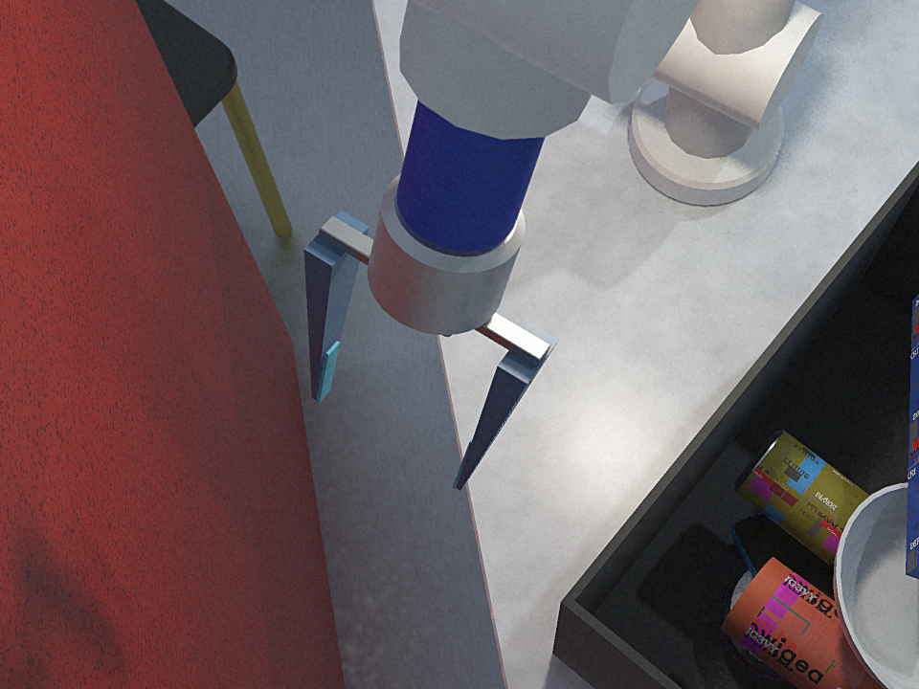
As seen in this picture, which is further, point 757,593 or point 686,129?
point 686,129

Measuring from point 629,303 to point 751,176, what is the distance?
13.8 cm

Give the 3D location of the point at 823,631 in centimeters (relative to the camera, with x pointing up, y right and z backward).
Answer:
(-17.5, 22.3, -81.2)

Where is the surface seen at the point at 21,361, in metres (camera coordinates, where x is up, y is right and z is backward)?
(-0.008, -0.213, -0.647)

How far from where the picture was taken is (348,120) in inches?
82.60

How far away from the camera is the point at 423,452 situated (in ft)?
6.243

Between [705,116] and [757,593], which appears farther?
[705,116]

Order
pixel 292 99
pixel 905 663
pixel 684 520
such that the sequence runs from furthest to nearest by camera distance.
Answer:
pixel 292 99 → pixel 684 520 → pixel 905 663

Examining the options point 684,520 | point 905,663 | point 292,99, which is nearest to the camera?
point 905,663

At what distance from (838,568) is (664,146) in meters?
0.405

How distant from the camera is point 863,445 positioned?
0.991 m

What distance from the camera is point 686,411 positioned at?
101.0 cm

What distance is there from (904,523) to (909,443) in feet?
0.165

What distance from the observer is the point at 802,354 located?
101.8cm

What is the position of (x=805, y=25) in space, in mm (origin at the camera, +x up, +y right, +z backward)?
(217, 236, -905)

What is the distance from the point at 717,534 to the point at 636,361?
0.147 m

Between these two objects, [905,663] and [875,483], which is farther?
[875,483]

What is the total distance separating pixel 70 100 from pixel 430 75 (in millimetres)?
480

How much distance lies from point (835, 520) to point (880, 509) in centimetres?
5.2

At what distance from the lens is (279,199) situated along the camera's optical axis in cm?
192.8

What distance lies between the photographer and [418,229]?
512 mm

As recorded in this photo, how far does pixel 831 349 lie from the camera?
101.9 cm

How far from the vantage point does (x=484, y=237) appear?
20.09 inches
